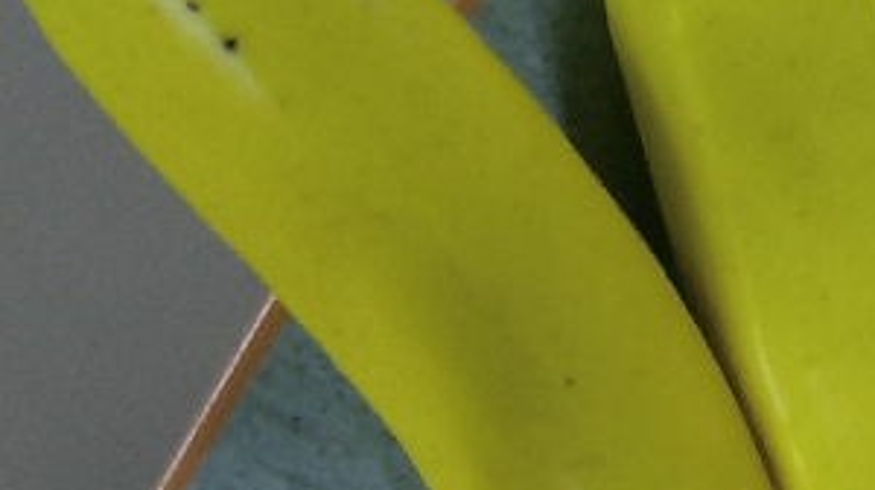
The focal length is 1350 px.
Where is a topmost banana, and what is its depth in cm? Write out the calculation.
Pixel: (272, 53)
Opposite edges: (315, 337), (576, 156)
Apparent size = √((576 − 315)² + (337 − 156)²) = 318 px
True size ≈ 3.9 cm
Depth = focal length × true size / apparent size = 1350 × 3.9 / 318 = 16.6 cm
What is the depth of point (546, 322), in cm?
16.1
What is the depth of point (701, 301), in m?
0.186
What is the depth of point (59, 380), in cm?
27.4
